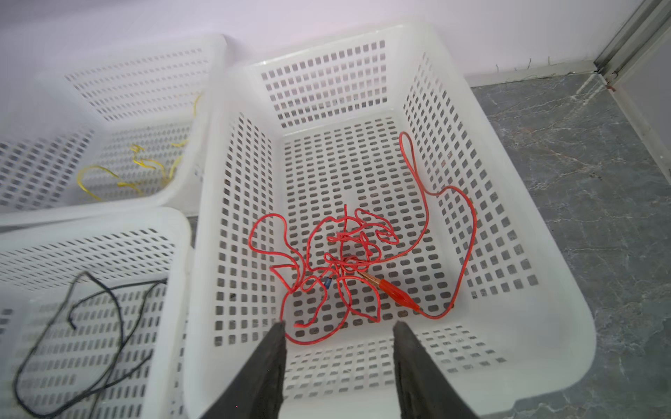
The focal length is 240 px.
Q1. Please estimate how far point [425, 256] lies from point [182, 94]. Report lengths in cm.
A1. The distance is about 44.9 cm.

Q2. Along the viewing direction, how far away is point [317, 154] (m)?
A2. Depth: 0.342 m.

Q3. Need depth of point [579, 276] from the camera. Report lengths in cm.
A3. I'd say 23.7 cm.

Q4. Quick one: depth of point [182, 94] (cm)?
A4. Point [182, 94] sits about 40.0 cm away.

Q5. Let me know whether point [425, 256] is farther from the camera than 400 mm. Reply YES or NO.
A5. NO.

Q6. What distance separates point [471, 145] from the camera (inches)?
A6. About 8.3 in.

